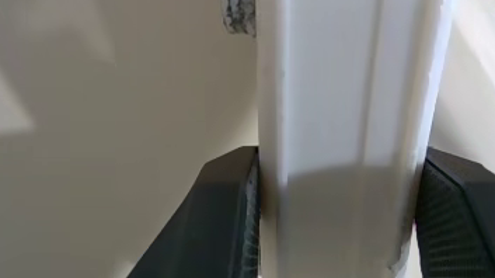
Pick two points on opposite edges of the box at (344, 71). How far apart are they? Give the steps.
True span ≈ 2.7 cm
Edge pixels: (257, 68), (441, 76)
Span in the image = √((441 - 257)² + (76 - 68)²) = 184 px
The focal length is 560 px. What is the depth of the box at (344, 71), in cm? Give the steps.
Depth = focal length × true span / span in the image = 560 × 2.7 / 184 = 8.2 cm
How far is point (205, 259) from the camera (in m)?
0.07
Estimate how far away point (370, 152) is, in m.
0.09
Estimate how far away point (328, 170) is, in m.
0.09
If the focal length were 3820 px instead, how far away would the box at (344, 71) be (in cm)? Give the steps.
Depth = focal length × true span / span in the image = 3820 × 2.7 / 184 = 56.1 cm
